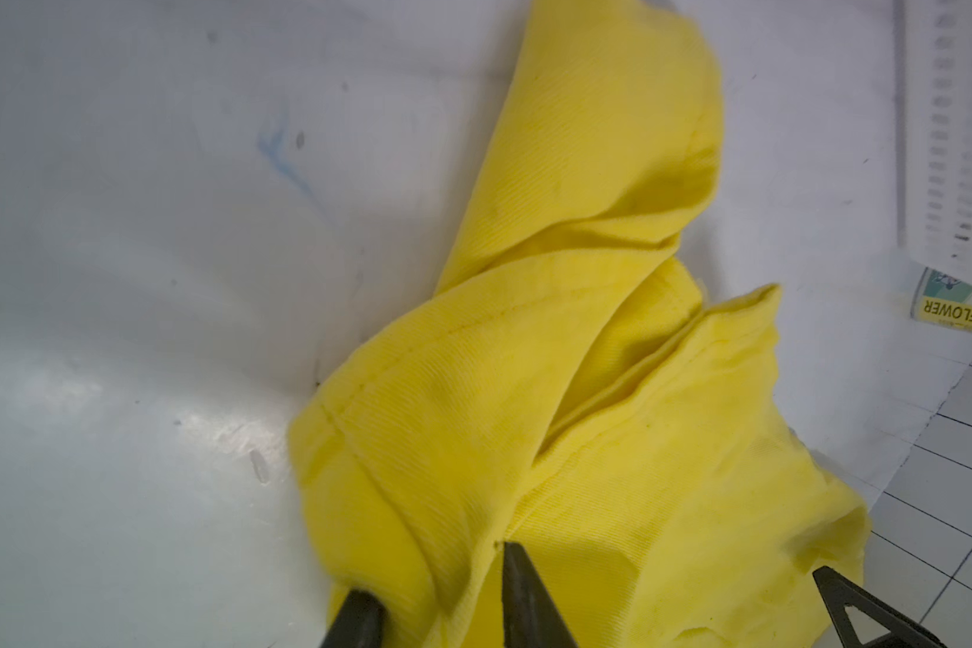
Is the trousers at (589,410) still farther away than 24 mm along the line the tool tip is pointing? Return a boolean.
=> true
left or right of the jaws: the trousers at (589,410)
=> right
